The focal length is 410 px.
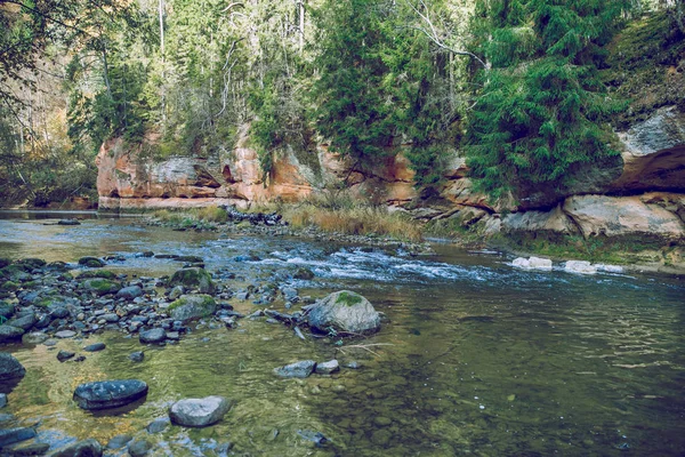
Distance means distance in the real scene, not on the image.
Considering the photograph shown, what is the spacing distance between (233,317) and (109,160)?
38.4 metres

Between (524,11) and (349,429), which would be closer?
(349,429)

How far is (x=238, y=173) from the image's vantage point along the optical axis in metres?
31.5

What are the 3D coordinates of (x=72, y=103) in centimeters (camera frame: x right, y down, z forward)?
(-2522, -1168, 3859)

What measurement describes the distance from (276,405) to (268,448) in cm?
62

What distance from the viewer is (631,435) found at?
3.07 m

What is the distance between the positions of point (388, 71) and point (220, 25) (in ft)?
55.8

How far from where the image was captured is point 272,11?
29469 millimetres

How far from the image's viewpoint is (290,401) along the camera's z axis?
3.53 m

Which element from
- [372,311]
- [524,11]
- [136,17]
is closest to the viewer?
[372,311]

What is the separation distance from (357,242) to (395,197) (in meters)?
8.04

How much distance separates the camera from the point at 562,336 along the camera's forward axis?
17.9 feet

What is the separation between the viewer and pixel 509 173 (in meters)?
15.3

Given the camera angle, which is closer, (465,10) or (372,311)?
(372,311)

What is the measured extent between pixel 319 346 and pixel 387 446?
2096 mm

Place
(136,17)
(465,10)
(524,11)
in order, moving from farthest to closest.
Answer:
(465,10)
(524,11)
(136,17)

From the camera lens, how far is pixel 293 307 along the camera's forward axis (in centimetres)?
661

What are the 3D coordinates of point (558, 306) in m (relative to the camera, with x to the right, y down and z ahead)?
(3.75, 1.36, 7.16)

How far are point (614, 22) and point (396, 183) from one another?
1250 cm

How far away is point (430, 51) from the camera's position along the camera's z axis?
20922 millimetres

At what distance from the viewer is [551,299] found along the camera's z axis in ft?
25.2

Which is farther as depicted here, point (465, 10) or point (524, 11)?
point (465, 10)

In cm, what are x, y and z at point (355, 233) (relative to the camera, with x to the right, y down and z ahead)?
(59, 23, 1848)
